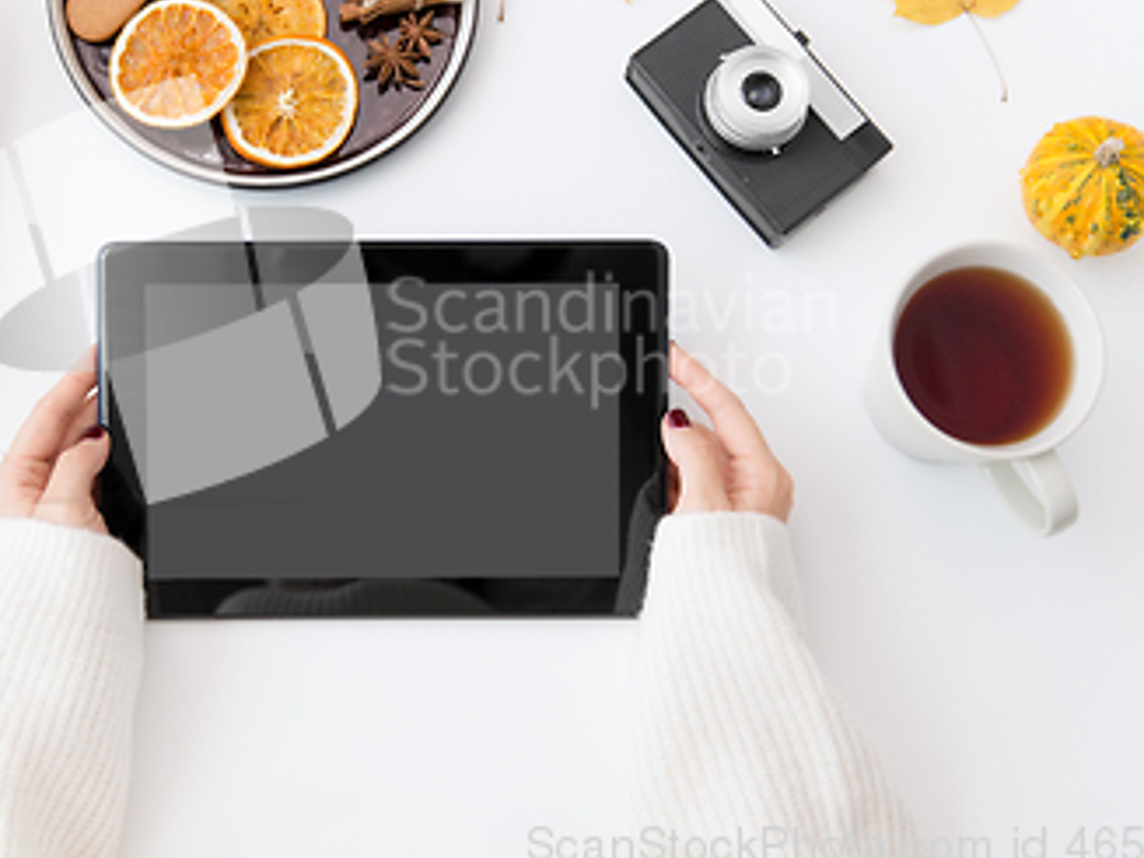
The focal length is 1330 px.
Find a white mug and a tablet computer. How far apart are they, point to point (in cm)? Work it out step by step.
White mug: pixel (1030, 453), depth ≈ 55.7 cm
Tablet computer: pixel (386, 425), depth ≈ 59.1 cm
Offset across the image ≈ 27.0 cm
Depth offset = 59.1 − 55.7 = 3.4 cm
Straight-line distance = √(offset across the image² + depth offset²) = √(27.0² + 3.4²) = 27.2 cm
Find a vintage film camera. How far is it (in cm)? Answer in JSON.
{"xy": [757, 110], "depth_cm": 59.3}
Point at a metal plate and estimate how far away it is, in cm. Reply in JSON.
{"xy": [351, 40], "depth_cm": 61.9}
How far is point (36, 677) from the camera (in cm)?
56.4
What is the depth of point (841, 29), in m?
0.642
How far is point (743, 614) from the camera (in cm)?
56.8
